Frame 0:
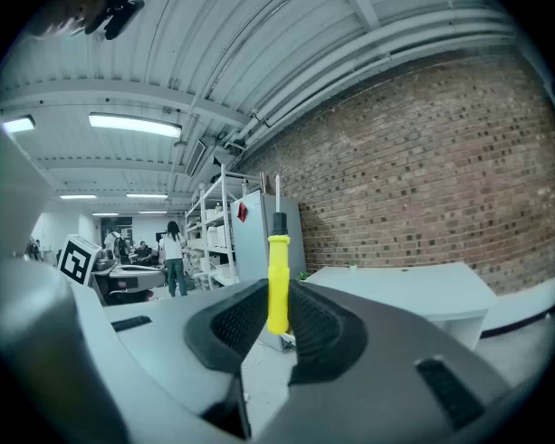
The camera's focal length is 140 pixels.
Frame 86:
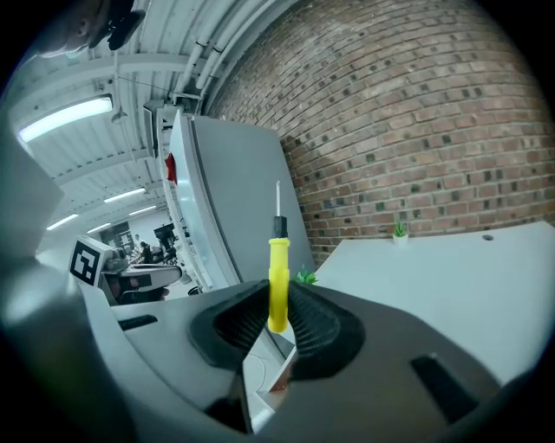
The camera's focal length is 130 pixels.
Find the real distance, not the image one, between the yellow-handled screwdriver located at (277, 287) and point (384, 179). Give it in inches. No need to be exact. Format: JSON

{"answer_in": 26}

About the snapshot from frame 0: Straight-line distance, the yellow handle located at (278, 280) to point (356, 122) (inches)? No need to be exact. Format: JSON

{"answer_in": 59}

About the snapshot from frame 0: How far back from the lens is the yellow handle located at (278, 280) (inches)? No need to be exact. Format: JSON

{"answer_in": 4}

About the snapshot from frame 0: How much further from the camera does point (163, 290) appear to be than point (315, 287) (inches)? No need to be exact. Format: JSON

{"answer_in": 96}

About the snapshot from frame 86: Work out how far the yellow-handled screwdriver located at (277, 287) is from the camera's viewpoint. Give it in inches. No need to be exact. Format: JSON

{"answer_in": 4}

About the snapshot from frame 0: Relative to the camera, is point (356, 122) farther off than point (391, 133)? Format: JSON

{"answer": true}

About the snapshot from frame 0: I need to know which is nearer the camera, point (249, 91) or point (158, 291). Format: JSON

{"answer": "point (249, 91)"}

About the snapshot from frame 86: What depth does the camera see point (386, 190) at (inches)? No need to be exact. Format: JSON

{"answer_in": 19}

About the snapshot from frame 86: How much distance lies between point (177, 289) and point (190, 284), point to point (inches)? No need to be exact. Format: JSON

{"answer_in": 12}

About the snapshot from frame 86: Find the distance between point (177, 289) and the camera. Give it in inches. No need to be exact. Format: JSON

{"answer_in": 85}

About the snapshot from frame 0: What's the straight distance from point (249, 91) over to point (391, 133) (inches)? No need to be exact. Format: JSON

{"answer_in": 65}

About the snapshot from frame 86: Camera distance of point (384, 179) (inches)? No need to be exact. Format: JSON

{"answer_in": 19}

